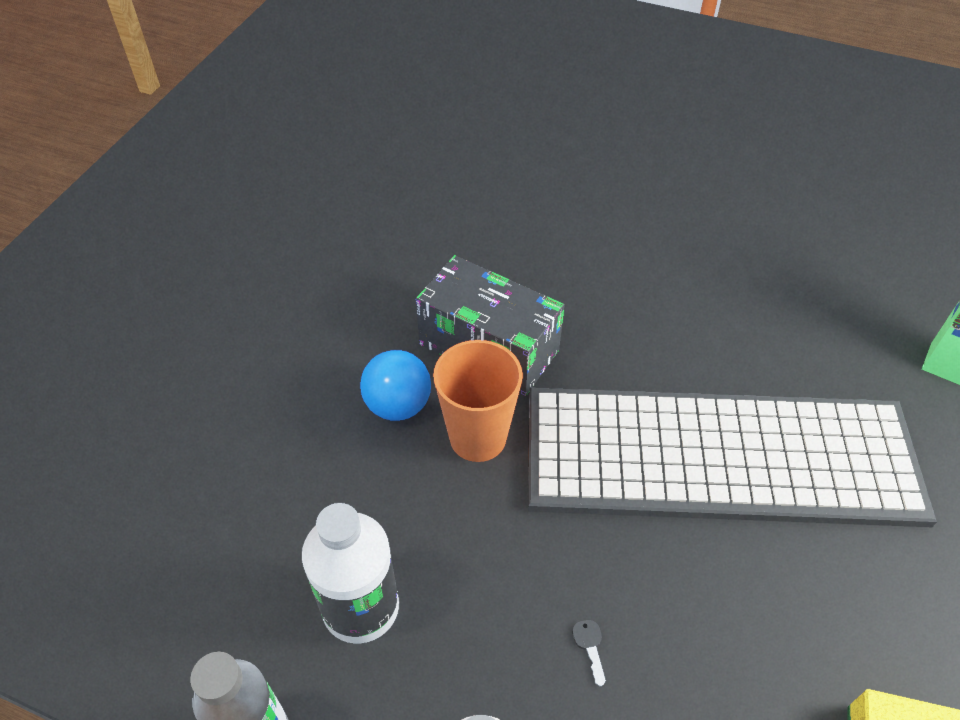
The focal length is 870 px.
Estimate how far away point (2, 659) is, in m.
0.696
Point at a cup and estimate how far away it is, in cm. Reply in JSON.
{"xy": [478, 387], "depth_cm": 81.1}
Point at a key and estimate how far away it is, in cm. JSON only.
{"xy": [590, 644], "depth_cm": 70.1}
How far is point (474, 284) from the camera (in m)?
0.851
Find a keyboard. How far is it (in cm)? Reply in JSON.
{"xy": [724, 457], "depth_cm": 79.8}
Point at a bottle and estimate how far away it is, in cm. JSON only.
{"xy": [351, 574], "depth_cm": 62.0}
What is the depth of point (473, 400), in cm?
82.3
